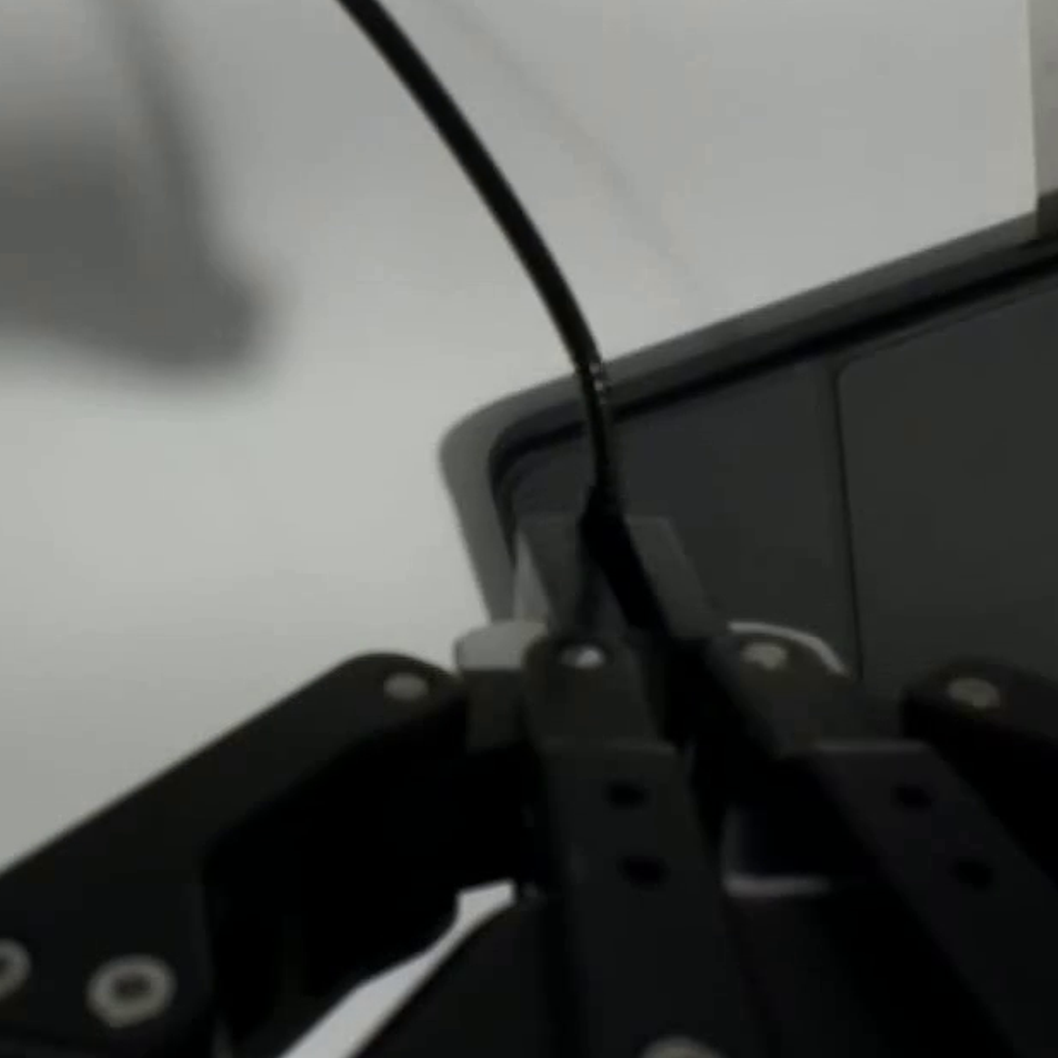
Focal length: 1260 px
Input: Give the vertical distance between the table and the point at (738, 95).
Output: It's 0.0 cm up.
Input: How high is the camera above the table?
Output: It's 20.0 cm up.
